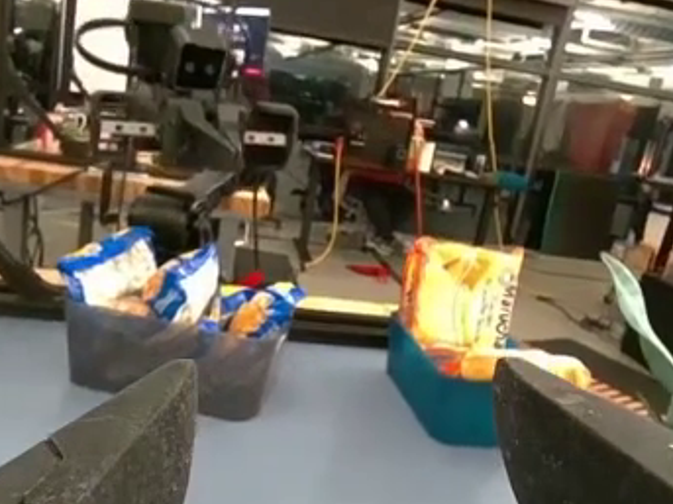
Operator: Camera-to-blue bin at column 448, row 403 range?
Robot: 1.8 feet.
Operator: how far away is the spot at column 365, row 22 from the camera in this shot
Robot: 13.8 feet.
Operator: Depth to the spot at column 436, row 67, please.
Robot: 15.8 feet.
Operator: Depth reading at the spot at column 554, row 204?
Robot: 17.2 feet.
